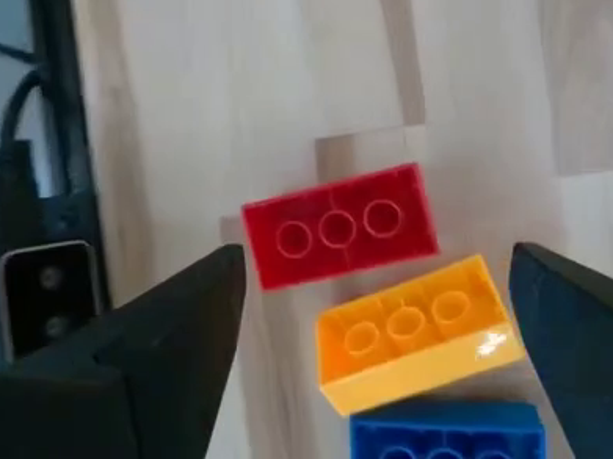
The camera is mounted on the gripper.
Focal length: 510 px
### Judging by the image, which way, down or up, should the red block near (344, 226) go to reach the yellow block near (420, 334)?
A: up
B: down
B

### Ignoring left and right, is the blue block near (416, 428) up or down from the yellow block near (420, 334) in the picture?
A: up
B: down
B

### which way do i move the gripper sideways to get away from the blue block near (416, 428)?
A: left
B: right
A

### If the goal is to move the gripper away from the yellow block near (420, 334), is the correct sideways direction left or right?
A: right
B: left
B

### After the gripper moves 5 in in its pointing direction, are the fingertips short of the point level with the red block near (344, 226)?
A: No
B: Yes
A

